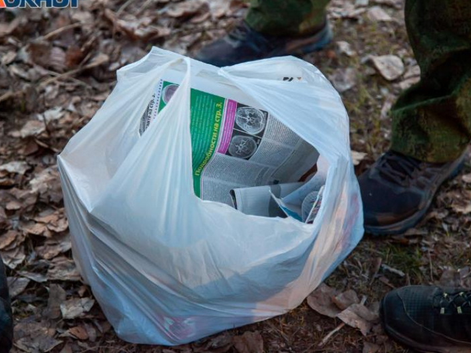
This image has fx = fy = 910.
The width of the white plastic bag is 40 centimetres.
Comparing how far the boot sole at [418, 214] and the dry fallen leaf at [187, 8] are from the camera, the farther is the dry fallen leaf.
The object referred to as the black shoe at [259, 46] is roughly 27 centimetres long.
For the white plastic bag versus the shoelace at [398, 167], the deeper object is the shoelace.
